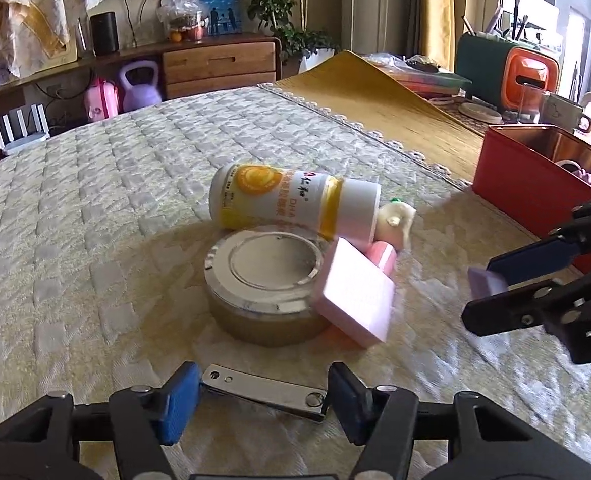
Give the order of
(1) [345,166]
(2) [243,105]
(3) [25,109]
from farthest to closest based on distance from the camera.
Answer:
(3) [25,109], (2) [243,105], (1) [345,166]

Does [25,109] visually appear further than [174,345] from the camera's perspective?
Yes

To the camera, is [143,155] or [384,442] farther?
[143,155]

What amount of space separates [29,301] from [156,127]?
310mm

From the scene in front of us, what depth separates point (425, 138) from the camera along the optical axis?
0.446m

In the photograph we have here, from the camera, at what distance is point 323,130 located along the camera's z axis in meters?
0.438

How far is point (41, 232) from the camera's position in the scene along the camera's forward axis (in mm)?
261

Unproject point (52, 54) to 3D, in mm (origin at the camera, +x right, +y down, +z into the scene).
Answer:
(-1078, -897, 1321)

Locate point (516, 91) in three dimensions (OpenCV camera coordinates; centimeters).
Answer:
(40.9, -28.2, 57.5)

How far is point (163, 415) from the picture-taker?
0.291 feet

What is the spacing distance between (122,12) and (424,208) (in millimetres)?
1838

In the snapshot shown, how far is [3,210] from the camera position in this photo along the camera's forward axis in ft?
0.969

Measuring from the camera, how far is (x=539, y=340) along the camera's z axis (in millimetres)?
185

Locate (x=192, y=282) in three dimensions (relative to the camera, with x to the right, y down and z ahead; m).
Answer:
(-0.062, 0.025, 0.219)

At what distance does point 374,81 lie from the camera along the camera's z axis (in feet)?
1.935

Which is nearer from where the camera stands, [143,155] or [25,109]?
[143,155]

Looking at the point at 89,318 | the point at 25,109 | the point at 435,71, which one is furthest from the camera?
the point at 25,109

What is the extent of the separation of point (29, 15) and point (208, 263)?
180.0 cm

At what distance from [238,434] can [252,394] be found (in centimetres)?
2.0

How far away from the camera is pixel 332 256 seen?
0.184 metres

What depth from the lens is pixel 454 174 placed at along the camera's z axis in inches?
14.12

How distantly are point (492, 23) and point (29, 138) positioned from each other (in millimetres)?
1792

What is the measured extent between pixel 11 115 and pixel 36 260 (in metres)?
1.667
